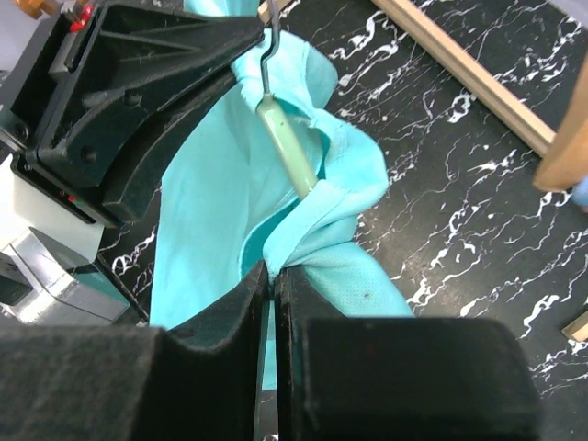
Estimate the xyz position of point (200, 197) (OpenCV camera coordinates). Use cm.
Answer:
(-12.5, -3.4, 48.0)

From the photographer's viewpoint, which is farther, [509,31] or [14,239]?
[509,31]

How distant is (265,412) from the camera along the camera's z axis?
489 mm

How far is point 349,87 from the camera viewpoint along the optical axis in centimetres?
51.0

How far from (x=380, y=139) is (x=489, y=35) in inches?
7.86

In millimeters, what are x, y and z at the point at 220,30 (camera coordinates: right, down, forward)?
(-38, -99, 184)

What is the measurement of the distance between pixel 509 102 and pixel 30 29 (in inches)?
29.56

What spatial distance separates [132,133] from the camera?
167 millimetres

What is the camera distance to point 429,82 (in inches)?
19.28

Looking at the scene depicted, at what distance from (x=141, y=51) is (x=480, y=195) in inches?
16.81

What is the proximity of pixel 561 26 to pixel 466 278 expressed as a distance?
1.152ft

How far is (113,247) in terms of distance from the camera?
0.557m

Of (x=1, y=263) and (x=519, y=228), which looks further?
(x=519, y=228)

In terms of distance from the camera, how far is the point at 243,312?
8.8 centimetres

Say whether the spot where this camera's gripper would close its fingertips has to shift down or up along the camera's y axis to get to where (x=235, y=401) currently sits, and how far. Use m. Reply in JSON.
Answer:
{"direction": "down", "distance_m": 0.019}

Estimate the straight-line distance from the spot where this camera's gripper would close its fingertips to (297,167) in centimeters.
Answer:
4.5

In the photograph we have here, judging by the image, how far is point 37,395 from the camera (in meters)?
0.030

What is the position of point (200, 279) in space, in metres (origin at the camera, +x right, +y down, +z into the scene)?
(-0.129, 0.077, 0.497)

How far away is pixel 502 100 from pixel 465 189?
114mm

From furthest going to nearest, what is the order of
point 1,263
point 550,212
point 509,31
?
1. point 509,31
2. point 550,212
3. point 1,263

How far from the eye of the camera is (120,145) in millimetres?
163

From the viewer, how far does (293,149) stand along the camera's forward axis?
0.165 m

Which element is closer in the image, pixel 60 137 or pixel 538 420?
pixel 538 420

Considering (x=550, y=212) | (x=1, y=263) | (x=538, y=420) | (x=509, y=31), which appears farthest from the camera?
(x=509, y=31)

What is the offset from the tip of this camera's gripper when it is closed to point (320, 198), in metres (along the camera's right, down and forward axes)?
(0.019, -0.027, 0.001)

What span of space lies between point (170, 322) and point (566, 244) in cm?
52.1

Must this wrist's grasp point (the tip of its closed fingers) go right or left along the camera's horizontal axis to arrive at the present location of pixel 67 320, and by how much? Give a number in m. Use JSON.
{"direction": "left", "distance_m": 0.082}
